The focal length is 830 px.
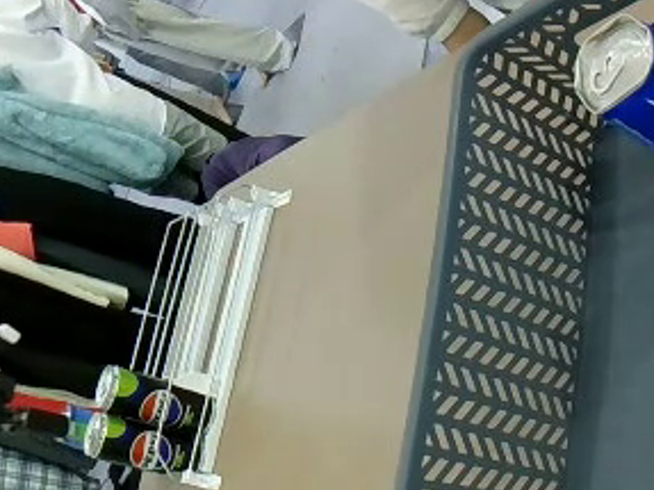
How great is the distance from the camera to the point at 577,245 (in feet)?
1.796

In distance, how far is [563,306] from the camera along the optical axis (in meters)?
0.525

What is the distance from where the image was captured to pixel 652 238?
518mm

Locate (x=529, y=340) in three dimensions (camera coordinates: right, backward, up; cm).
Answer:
(12.5, -49.9, -5.7)

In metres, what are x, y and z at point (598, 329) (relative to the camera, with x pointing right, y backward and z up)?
(0.180, -0.530, -0.053)

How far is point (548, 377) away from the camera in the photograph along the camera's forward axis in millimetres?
505

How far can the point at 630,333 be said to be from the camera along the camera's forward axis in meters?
0.509

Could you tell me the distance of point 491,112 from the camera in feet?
1.701

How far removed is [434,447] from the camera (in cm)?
44.5

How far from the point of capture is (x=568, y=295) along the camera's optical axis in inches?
20.90

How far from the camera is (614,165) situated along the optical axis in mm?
566
